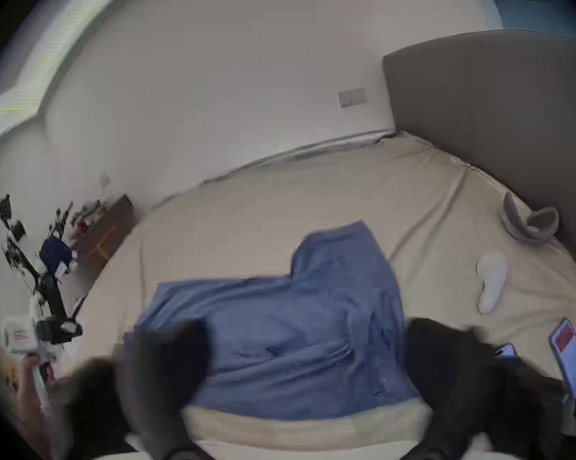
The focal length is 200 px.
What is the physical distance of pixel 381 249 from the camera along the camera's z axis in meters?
0.393

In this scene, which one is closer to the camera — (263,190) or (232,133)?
(263,190)

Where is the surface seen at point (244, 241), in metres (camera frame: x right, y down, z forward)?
(-0.131, 0.034, 0.590)

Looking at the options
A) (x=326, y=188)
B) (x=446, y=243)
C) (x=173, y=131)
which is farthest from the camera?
(x=173, y=131)

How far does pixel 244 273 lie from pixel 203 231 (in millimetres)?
352

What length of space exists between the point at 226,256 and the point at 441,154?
0.918m

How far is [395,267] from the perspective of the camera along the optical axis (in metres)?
0.347

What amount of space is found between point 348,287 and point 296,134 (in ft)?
3.642

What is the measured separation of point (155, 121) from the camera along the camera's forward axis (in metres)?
1.080

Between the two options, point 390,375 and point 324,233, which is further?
point 324,233

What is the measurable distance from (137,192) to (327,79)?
1730 millimetres

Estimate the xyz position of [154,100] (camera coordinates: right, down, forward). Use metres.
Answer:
(-0.954, -0.893, 0.986)

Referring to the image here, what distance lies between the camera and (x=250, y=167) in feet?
4.082

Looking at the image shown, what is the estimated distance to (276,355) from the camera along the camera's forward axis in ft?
0.948

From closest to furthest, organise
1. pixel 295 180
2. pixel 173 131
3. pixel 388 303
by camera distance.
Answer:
pixel 388 303, pixel 295 180, pixel 173 131

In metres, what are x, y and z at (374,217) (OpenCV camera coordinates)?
(0.224, -0.033, 0.479)

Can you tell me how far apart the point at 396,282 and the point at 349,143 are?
36.71 inches

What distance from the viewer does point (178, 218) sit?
3.235 ft

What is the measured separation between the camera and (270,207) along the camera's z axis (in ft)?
2.315

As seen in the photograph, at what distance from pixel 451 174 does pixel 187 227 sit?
1085 millimetres

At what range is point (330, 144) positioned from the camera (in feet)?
3.780

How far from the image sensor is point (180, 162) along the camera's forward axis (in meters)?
1.290

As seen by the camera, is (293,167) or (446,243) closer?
(446,243)
